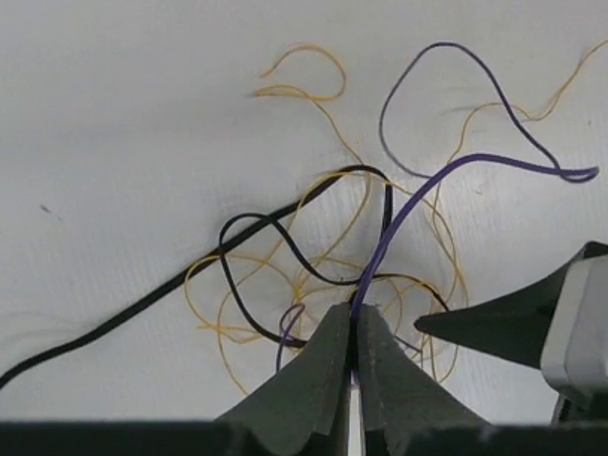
[request] Find the depth of point (547, 368). Report lengths in cm. Digits only.
[reply] 15.8
[request] 30cm — is point (90, 250) closer than that to the camera?
[reply] nope
[request] How far apart are point (356, 181) and point (124, 268) in real space, point to point (cm)? Digits only.
[reply] 16.7
[request] Camera-to-point (356, 181) range (cm)? Digits only.
[reply] 40.9
[request] Does point (510, 68) lie farther from the camera than point (590, 387)?
[reply] yep
[request] Please report the distance between the lens and point (199, 278). Report lengths in cm. Digits only.
[reply] 40.7
[request] How far off is point (124, 268) from whoever took this picture (cm)? Digits only.
[reply] 40.5
